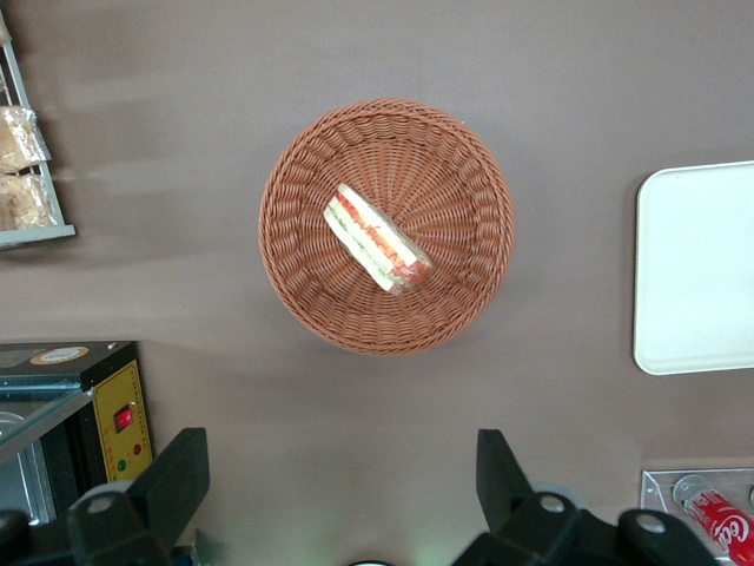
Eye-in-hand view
1. The pale triangular sandwich's position minus the fingertip position, in camera axes x right, y down, z forward, units of inches: what is it?
(0.4, -4.1, 12.5)
